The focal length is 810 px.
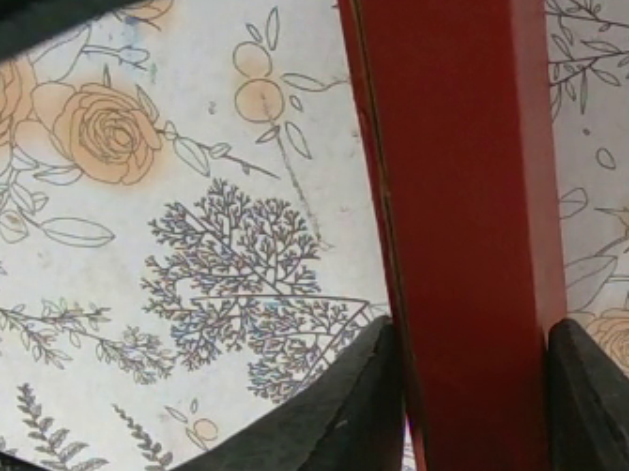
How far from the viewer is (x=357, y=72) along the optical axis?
10.8 cm

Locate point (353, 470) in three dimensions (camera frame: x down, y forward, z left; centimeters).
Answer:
(2.3, 8.1, -0.4)

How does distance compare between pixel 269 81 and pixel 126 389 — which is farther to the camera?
pixel 126 389

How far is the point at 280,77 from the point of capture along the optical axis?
20.5cm

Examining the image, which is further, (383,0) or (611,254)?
(611,254)

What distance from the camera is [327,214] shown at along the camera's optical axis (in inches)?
8.46

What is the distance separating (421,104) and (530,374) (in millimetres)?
48

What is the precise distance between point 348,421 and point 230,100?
130mm

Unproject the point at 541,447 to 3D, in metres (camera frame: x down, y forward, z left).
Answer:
(0.036, 0.132, -0.038)

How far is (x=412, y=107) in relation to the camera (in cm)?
11.0

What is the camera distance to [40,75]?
0.733ft

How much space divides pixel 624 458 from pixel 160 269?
0.173 m

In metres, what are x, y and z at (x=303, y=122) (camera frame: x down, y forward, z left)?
(-0.028, 0.207, 0.002)

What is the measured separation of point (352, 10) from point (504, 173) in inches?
1.24

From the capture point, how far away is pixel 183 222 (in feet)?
0.747

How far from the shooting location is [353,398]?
103 mm

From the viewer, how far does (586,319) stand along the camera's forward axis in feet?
0.672

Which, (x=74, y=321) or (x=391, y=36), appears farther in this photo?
(x=74, y=321)

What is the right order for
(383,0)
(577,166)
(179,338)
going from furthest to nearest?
(179,338) → (577,166) → (383,0)

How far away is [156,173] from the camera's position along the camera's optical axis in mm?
224

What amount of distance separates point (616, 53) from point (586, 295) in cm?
6.3

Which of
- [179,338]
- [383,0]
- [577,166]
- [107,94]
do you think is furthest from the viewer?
[179,338]

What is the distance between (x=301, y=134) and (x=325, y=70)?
0.70 inches
